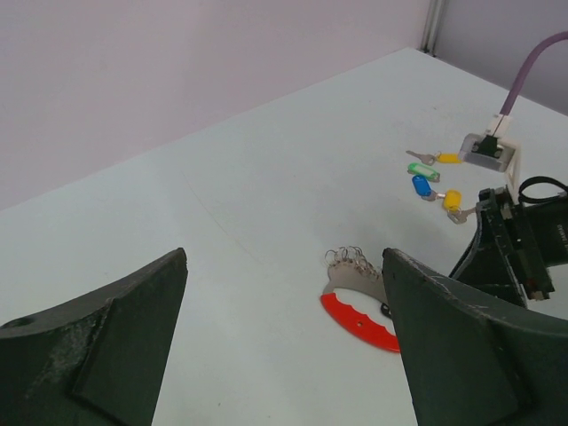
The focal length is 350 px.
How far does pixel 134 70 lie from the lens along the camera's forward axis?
57.0 cm

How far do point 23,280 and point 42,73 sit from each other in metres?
0.30

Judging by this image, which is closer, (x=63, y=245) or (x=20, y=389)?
(x=20, y=389)

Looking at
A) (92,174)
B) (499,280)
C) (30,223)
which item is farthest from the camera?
(92,174)

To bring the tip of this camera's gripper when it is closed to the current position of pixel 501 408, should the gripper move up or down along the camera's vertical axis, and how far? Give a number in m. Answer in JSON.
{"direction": "down", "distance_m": 0.022}

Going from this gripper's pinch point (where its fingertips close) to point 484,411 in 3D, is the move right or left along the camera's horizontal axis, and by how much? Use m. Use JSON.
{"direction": "right", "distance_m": 0.046}

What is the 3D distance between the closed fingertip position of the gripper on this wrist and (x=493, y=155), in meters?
0.24

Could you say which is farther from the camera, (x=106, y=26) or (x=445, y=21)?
(x=445, y=21)

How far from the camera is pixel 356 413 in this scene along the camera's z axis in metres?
0.36

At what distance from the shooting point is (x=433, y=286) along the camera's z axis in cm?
10.1

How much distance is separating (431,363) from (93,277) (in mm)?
502

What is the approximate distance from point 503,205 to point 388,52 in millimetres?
698

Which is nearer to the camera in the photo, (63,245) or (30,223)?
(63,245)

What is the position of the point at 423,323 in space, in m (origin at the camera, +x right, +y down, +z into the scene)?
(0.042, 0.033, 0.107)

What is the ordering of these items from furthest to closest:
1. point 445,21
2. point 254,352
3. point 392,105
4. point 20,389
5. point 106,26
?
point 445,21, point 392,105, point 106,26, point 254,352, point 20,389

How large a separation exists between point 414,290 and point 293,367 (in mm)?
315

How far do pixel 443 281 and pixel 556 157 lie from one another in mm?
642

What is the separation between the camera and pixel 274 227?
20.74 inches

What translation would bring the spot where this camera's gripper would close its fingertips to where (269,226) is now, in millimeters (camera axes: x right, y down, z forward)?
(-25, -1, 380)

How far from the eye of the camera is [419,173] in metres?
0.58

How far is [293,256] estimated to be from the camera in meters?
0.49

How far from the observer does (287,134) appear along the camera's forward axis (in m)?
0.68

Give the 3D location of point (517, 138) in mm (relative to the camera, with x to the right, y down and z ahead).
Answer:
(420, -141, 624)

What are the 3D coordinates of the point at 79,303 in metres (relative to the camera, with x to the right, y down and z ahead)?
(-0.053, 0.023, 0.088)

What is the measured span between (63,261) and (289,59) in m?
0.56

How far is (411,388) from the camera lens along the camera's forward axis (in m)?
0.12

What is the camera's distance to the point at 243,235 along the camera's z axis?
0.52 meters
